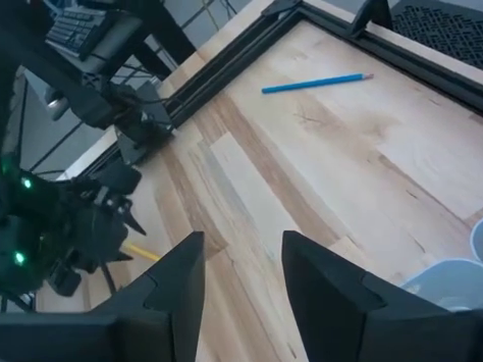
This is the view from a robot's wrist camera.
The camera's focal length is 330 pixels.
The hand-frame displacement from the fingertips to the blue pencil at (357, 76) is 0.192 m to the right, 0.035 m up and 0.389 m forward.
